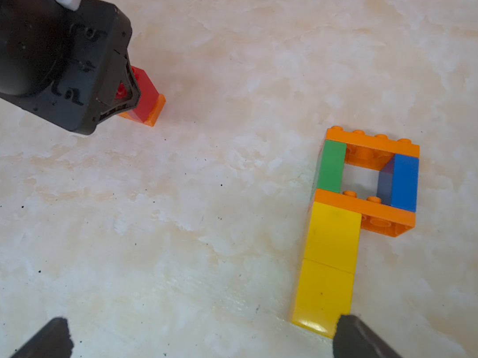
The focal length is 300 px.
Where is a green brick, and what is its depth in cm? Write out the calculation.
Position in the image: (331, 158)
Edge pixels: (326, 190), (334, 141)
Apparent span = √((334 − 326)² + (190 − 141)²) = 50 px
Real span ≈ 3.8 cm
Distance = focal length × real span / apparent span = 300 × 3.8 / 50 = 22.8 cm
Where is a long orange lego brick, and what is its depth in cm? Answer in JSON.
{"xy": [370, 152], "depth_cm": 22.8}
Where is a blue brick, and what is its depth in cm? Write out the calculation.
Position in the image: (399, 174)
Edge pixels: (395, 207), (402, 155)
Apparent span = √((402 − 395)² + (207 − 155)²) = 52 px
Real span ≈ 3.8 cm
Distance = focal length × real span / apparent span = 300 × 3.8 / 52 = 21.9 cm
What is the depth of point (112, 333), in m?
0.230
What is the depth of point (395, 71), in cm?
28.0
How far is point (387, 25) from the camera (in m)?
0.302
